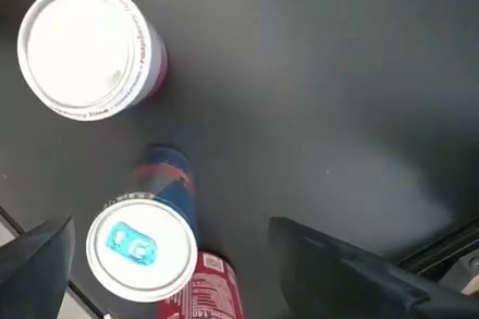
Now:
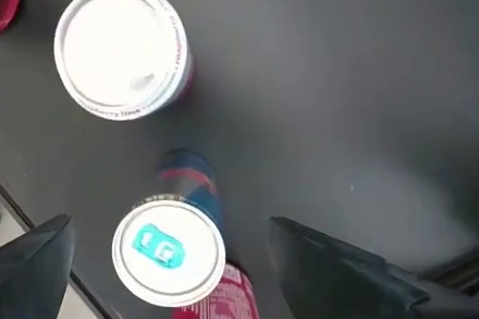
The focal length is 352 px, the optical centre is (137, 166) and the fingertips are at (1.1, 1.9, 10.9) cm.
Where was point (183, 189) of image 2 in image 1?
[156, 187]
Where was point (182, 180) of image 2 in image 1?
[155, 177]
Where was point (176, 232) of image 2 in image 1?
[148, 230]
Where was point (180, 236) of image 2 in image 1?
[152, 234]
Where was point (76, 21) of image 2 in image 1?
[39, 22]
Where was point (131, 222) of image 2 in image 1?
[103, 221]
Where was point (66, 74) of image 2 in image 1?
[32, 76]
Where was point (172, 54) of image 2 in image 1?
[136, 53]
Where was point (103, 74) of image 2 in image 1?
[69, 75]
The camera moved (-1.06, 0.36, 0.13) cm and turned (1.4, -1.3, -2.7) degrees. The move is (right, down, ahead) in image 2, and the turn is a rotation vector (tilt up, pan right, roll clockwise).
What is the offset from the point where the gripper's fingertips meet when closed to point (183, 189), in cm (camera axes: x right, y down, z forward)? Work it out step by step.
In image 1: (156, 187)
Lens distortion: small
With the camera's turn undone = (156, 187) rotated by (-1.4, 1.3, 2.7) degrees = (163, 197)
Disparity in x = 163 - 183 = -20 px
Pixels from centre = 163 - 137 = 26 px
Depth = (focal length * move right - pixels from centre * move ahead) / disparity = (352 * (-1.06) - 26 * 0.13) / (-20) = (-373.12 - 3.38) / (-20) = -376.5 / (-20) = 18.8 cm
Right of the camera = (x - centre x) * depth / focal length = (183 - 137) * 18.8 / 352 = 2.5 cm
Down from the camera = (y - centre y) * depth / focal length = (189 - 166) * 18.8 / 352 = 1.2 cm
From the fingertips = (right, down, depth) - fingertips = (2.5, 1.2, 18.8) - (1.1, 1.9, 10.9) = (1.4, -0.7, 7.9) cm
If I closed now, would that point be between the fingertips? no
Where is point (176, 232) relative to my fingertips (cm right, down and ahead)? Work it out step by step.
In image 1: (148, 230)
Lens distortion: small
With the camera's turn undone = (148, 230) rotated by (-1.4, 1.3, 2.7) degrees = (153, 240)
Disparity in x = 153 - 176 = -23 px
Pixels from centre = 153 - 137 = 16 px
Depth = (focal length * move right - pixels from centre * move ahead) / disparity = (352 * (-1.06) - 16 * 0.13) / (-23) = (-373.12 - 2.08) / (-23) = -375.2 / (-23) = 16.3 cm
Right of the camera = (x - centre x) * depth / focal length = (176 - 137) * 16.3 / 352 = 1.8 cm
Down from the camera = (y - centre y) * depth / focal length = (232 - 166) * 16.3 / 352 = 3.1 cm
From the fingertips = (right, down, depth) - fingertips = (1.8, 3.1, 16.3) - (1.1, 1.9, 10.9) = (0.7, 1.2, 5.4) cm
If I closed now, would that point be between the fingertips? no
